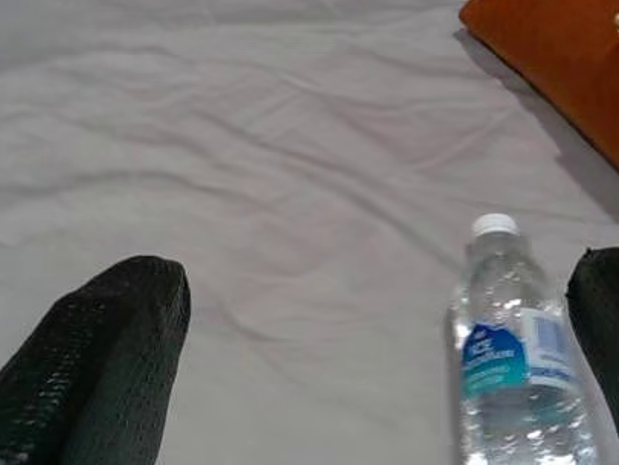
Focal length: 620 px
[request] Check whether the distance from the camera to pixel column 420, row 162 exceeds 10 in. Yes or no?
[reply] Yes.
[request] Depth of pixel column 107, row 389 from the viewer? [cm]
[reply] 6.8
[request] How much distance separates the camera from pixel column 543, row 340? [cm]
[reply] 29.7
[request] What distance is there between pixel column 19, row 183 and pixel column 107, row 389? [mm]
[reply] 465
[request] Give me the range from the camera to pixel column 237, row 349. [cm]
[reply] 37.0
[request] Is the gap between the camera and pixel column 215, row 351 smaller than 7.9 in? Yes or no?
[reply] No.
